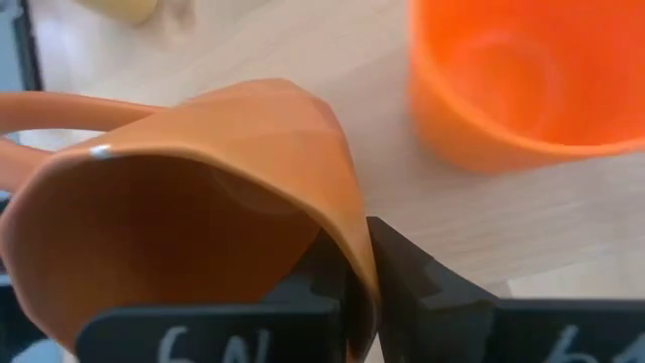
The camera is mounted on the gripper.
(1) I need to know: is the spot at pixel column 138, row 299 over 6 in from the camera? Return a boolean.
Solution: False
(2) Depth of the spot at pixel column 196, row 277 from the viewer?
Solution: It's roughly 12.8 cm from the lens.
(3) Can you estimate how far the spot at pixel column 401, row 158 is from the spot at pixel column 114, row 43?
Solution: Around 41.7 cm, point to point.
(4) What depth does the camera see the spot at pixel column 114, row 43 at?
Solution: Maybe 41.2 cm.
